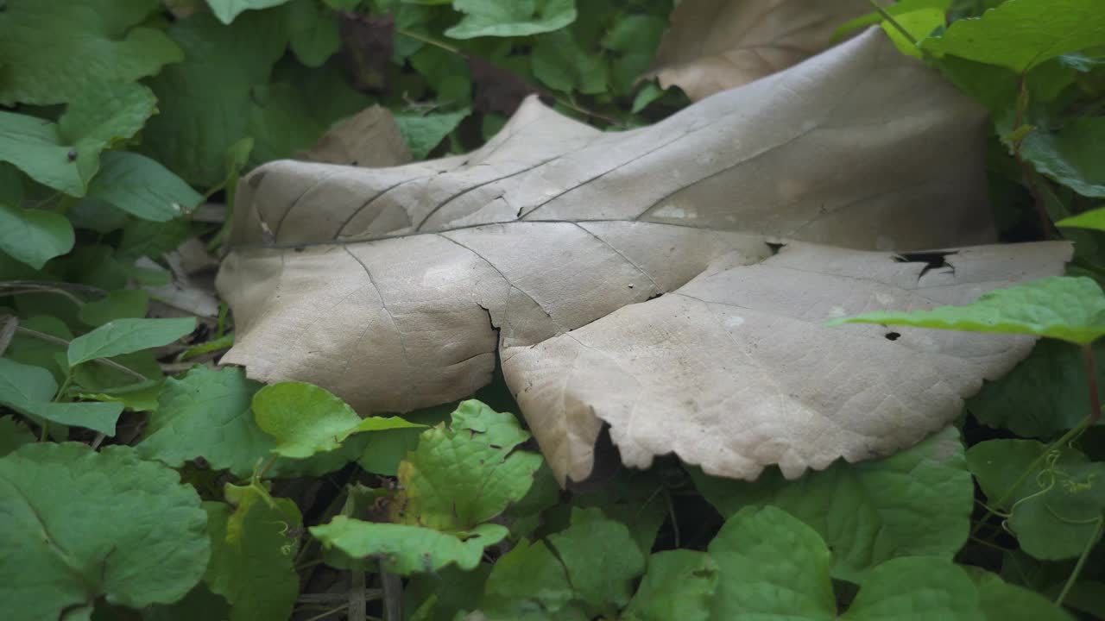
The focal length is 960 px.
Q1. What is the distance between the camera and the green leaf seen at x=870, y=504?
A1. 23.9 cm

Q2. Depth estimate for the dead leaf fragment seen at x=635, y=242, please.
A2. 29.2 cm

Q3. Is pixel x=919, y=84 at less than 41 cm from the camera?
A3. yep

Q4. Distance between the green leaf seen at x=870, y=504 and the dead leaf fragment seen at x=635, y=242 please
A4. 10.2 cm

Q5. Pixel x=393, y=345 or pixel x=896, y=495: which one is nearer the camera?
A5. pixel x=896, y=495

Q6. camera to pixel x=338, y=354 distance pls
A6. 27.6 cm

Q7. I'm wondering how far pixel x=919, y=84 is from pixel x=338, y=354.
A7. 20.7 cm

